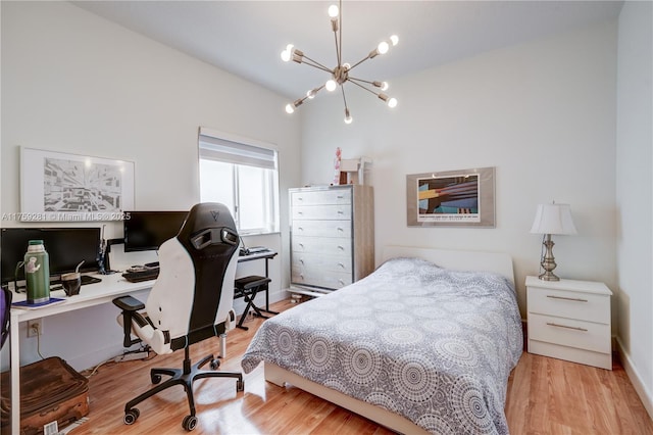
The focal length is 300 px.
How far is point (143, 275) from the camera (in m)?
2.21
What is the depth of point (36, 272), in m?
1.71
